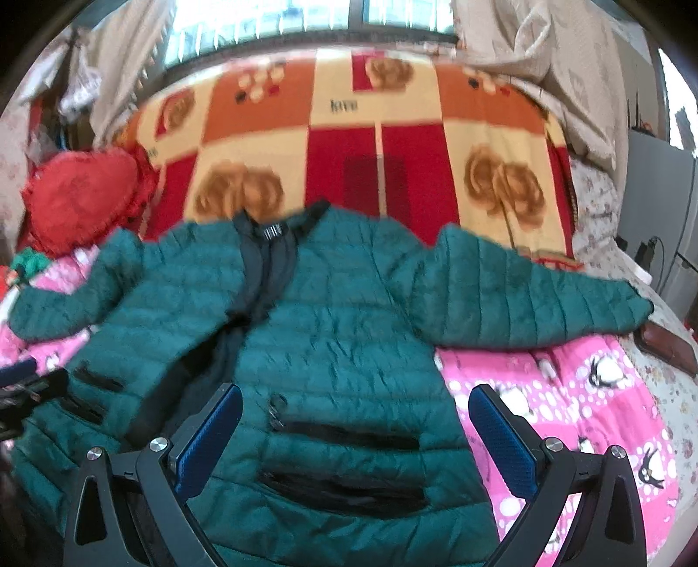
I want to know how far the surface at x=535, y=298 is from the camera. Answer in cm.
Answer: 31.7
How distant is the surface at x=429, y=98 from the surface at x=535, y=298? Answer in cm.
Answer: 43.0
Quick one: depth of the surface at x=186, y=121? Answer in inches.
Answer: 17.4
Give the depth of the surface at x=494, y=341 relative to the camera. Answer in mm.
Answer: 294
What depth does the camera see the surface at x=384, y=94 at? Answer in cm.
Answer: 41.0
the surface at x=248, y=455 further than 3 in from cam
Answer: yes
